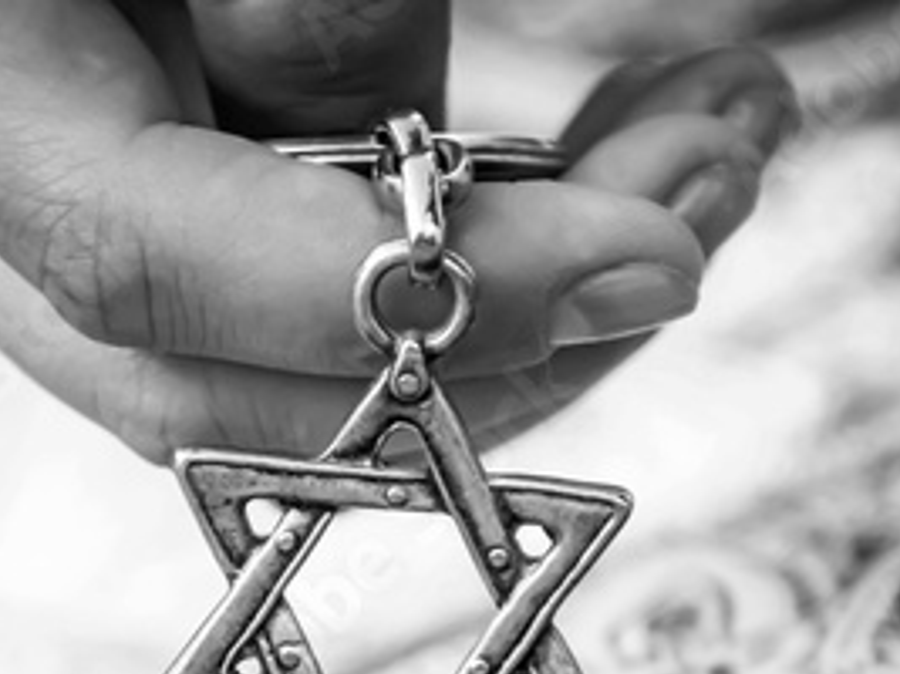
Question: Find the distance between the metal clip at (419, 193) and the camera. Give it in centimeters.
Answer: 31.6 centimeters

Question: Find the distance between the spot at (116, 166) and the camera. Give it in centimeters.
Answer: 33.2 centimeters

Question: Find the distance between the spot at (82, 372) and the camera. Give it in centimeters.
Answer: 36.6 centimeters

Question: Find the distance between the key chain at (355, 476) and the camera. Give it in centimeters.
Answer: 32.2 centimeters

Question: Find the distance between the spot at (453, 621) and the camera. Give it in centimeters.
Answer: 42.8 centimeters

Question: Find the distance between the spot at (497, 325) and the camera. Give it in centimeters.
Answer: 32.6 centimeters

